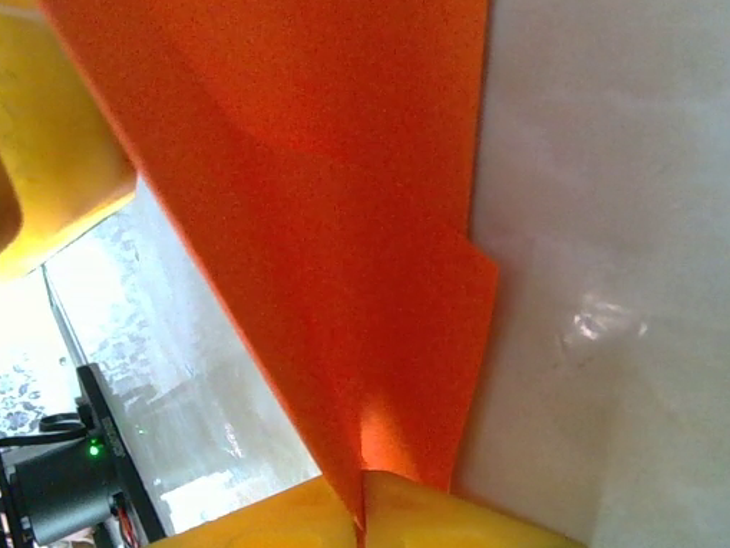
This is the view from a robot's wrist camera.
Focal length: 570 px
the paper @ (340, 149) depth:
0.074 meters
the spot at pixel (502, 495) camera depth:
0.075 meters
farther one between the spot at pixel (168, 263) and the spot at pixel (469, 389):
the spot at pixel (168, 263)
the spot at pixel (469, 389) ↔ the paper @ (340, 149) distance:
0.036 meters
